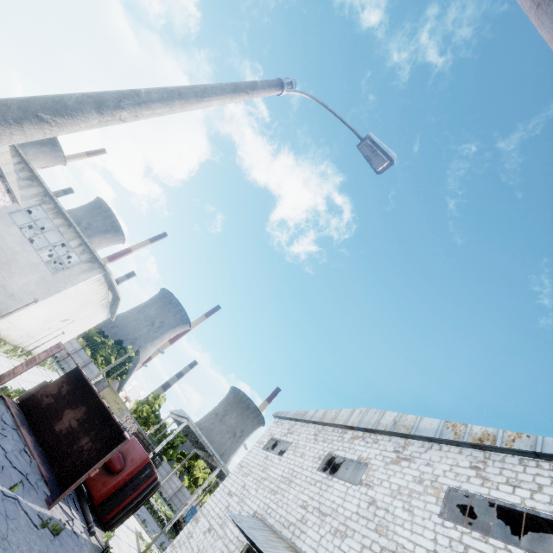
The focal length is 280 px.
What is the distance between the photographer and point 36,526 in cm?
876

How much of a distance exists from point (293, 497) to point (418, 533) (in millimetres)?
6449

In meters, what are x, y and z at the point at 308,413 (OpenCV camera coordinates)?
(2.17, 9.16, 18.48)

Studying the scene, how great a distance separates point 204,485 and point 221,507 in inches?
825

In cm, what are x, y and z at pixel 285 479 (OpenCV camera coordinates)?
(48, 1079, 1466)

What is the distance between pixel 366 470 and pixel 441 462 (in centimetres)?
318

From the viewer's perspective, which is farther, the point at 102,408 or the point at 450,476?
the point at 102,408

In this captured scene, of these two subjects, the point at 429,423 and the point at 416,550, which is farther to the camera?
the point at 429,423

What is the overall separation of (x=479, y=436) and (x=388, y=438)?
13.2ft

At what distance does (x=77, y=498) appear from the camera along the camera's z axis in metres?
13.6

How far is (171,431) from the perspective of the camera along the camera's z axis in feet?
194

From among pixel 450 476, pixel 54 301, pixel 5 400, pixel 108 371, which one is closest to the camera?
pixel 450 476

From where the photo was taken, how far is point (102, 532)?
13.6 meters

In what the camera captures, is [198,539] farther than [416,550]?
Yes

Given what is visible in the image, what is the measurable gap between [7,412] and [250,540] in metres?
12.4

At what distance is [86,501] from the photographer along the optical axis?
13383mm

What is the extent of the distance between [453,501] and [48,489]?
17.6 metres

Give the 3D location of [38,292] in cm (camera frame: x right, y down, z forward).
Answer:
(-1676, 113, 1947)

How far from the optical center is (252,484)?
53.1ft

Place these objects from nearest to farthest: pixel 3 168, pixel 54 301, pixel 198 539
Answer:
pixel 3 168 → pixel 198 539 → pixel 54 301

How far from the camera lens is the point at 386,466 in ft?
37.4

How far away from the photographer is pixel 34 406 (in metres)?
14.5

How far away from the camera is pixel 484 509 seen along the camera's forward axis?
11492 mm
